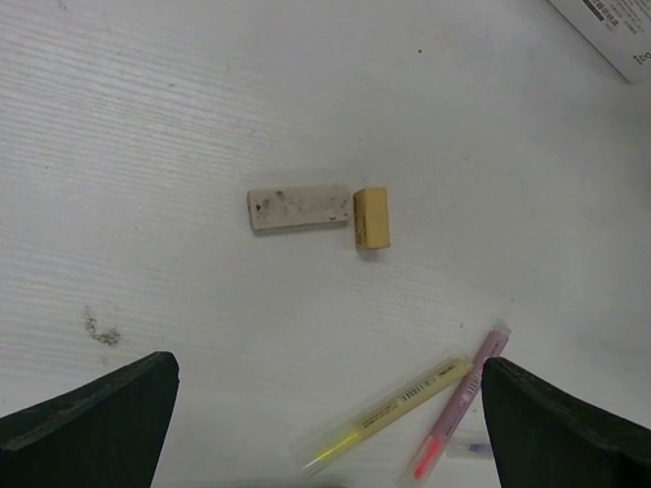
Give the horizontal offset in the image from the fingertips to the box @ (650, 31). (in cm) 18.8 centimeters to the right
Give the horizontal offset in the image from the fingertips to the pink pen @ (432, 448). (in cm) 5.7 centimeters to the right
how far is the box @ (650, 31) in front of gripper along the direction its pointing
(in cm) 23.7 centimeters
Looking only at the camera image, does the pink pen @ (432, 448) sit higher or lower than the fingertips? lower
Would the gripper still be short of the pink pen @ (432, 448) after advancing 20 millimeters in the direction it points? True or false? true
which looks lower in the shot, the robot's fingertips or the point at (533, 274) the robot's fingertips
